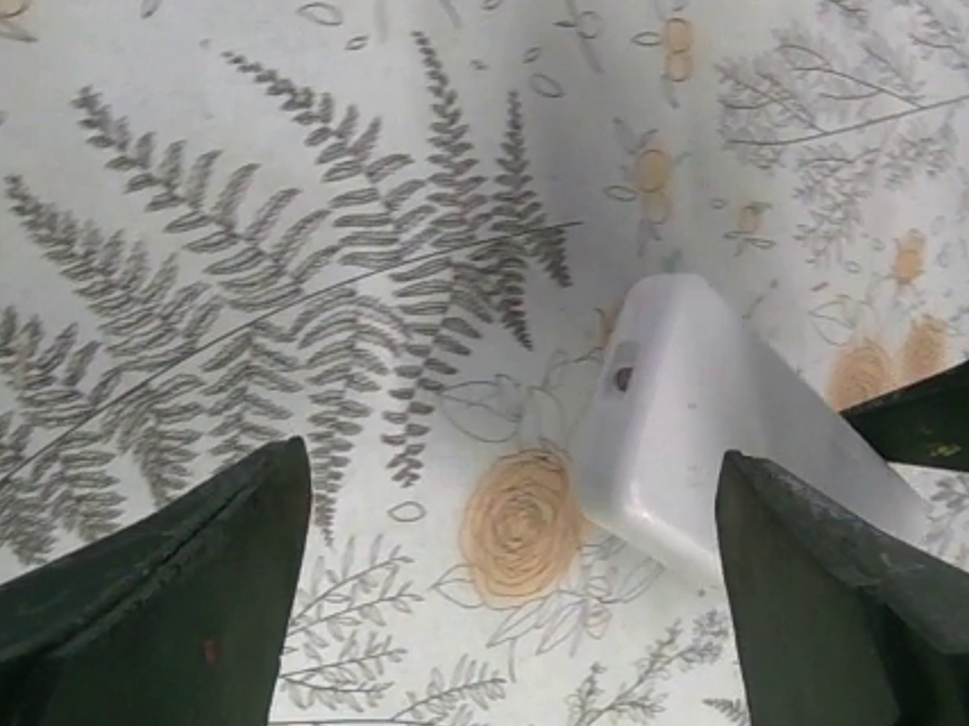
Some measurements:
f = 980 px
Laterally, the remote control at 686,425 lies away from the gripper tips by 33 mm to the right.
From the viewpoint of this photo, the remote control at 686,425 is 189 mm away.
